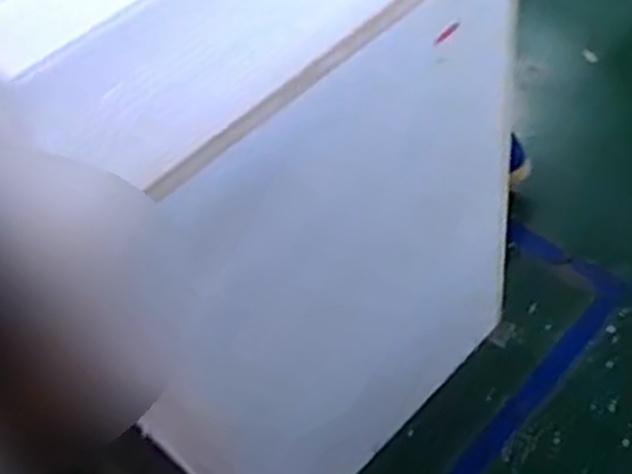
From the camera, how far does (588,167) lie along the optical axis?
2.03m

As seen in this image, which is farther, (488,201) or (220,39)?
(488,201)

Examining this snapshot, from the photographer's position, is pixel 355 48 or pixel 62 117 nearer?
pixel 62 117

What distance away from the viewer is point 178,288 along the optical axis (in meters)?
0.98

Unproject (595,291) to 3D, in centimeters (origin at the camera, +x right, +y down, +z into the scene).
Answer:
(57.3, 11.1, 172.5)

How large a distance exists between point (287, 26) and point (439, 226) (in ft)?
1.66

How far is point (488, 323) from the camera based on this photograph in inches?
64.99

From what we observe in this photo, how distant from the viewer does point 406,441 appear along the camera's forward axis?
1.59 meters

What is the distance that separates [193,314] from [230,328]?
8.3 centimetres

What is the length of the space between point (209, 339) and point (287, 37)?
381 millimetres

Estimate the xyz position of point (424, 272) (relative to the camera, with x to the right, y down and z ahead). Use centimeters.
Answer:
(17.1, 5.5, 135.6)

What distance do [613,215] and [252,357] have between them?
105.5 cm

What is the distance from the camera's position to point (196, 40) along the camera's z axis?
0.82 meters

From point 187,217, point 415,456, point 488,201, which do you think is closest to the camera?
point 187,217

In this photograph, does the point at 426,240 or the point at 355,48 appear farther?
the point at 426,240

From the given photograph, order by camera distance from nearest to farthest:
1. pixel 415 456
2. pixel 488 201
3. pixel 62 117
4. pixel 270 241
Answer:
pixel 62 117, pixel 270 241, pixel 488 201, pixel 415 456

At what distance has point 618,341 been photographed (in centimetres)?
165.3

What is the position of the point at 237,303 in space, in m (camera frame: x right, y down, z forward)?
(-0.091, 0.081, 1.075)

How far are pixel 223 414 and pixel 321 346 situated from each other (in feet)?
0.57

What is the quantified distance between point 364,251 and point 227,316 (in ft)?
0.74

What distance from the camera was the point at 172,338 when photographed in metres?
1.03

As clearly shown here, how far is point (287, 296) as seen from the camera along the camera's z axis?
1.14 m

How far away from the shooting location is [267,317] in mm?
1142
